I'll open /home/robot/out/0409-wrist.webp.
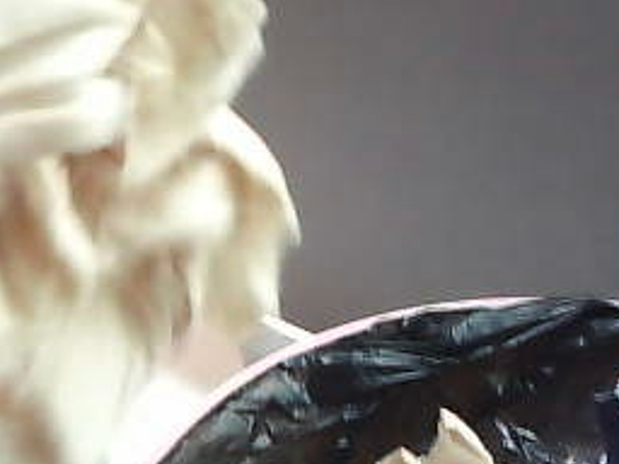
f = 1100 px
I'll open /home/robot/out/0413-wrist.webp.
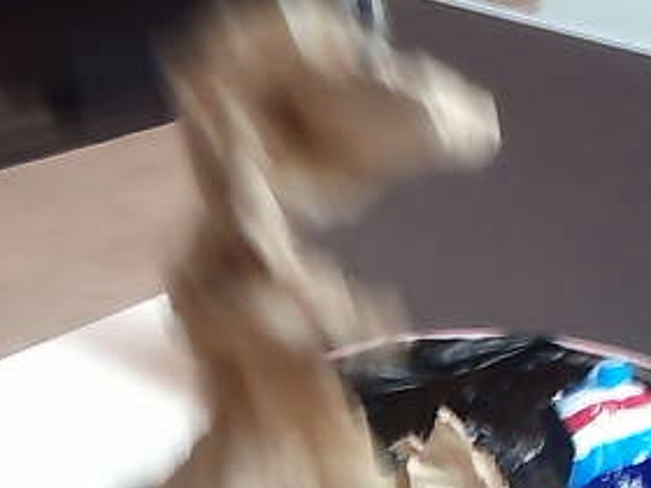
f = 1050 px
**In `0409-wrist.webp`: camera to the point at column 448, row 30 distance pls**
Roughly 25.2 inches.

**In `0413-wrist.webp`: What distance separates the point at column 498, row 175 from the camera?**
Roughly 27.9 inches.

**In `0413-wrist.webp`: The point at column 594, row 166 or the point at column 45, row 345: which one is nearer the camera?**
The point at column 594, row 166.

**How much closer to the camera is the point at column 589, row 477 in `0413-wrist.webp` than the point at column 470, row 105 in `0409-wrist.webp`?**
11.1 inches.

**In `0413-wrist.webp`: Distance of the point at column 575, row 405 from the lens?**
Roughly 14.9 inches.

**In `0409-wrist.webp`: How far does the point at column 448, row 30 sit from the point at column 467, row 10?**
Roughly 0.7 inches.

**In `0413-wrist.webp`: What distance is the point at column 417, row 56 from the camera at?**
Roughly 28.6 inches.

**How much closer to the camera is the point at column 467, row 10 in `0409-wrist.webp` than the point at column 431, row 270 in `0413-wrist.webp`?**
5.9 inches.

